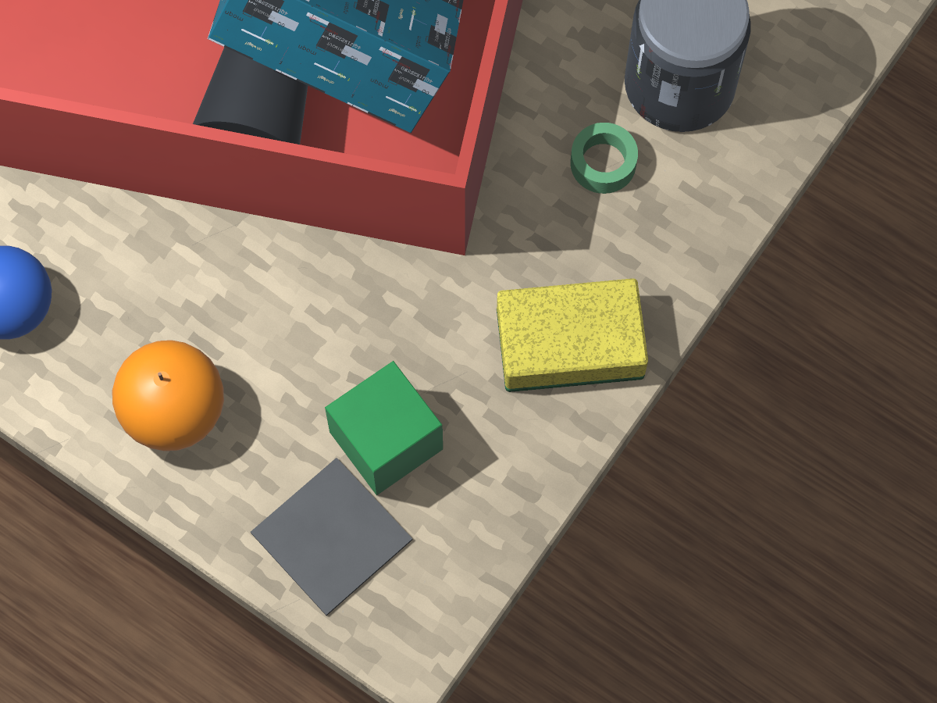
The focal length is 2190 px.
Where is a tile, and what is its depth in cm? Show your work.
Pixel: (331, 536)
Edge pixels: (288, 574), (374, 497)
Size in the image = sqrt((374 - 288)^2 + (574 - 497)^2) = 115 px
Physical size: about 8.0 cm
Depth = focal length * physical size / size in the image = 2190 * 8.0 / 115 = 152.3 cm
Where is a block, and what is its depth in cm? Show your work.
Pixel: (385, 427)
Edge pixels: (356, 386), (414, 468)
Size in the image = sqrt((414 - 356)^2 + (468 - 386)^2) = 100 px
Physical size: about 7.4 cm
Depth = focal length * physical size / size in the image = 2190 * 7.4 / 100 = 162.1 cm
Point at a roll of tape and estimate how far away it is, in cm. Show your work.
Pixel: (607, 137)
Edge pixels: (598, 192), (609, 123)
Size in the image = sqrt((609 - 598)^2 + (192 - 123)^2) = 70 px
Physical size: about 5.3 cm
Depth = focal length * physical size / size in the image = 2190 * 5.3 / 70 = 165.8 cm
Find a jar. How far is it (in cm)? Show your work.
Pixel: (685, 60)
Edge pixels: (626, 66), (741, 66)
Size in the image = 741 - 626 = 115 px
Physical size: about 8.7 cm
Depth = focal length * physical size / size in the image = 2190 * 8.7 / 115 = 165.7 cm
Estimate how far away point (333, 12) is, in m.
1.482
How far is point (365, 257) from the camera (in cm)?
160.5
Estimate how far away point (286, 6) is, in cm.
147.7
